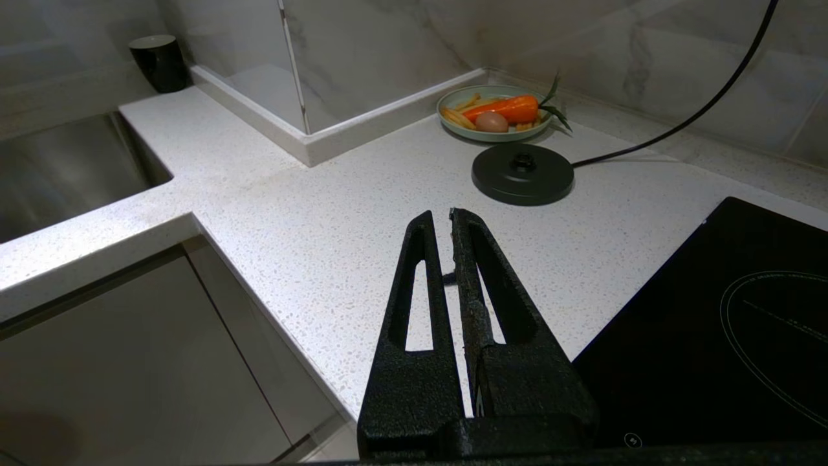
To grasp the small black cup, what opening width is needed? Roughly is fine. Answer in a sentence. -> The small black cup is roughly 3 inches across.
The small black cup is how far from the camera? Roughly is fine. Answer in a sentence. -> The z-distance from the camera to the small black cup is 31 inches.
For the log: distance between the small black cup @ column 156, row 52 and the cooktop @ column 702, row 366? Roughly is fine. Answer in a sentence. -> From the small black cup @ column 156, row 52 to the cooktop @ column 702, row 366 it is 38 inches.
Depth reading at the cooktop? Roughly is fine. Answer in a sentence. -> The cooktop lies at roughly 14 inches from the camera.
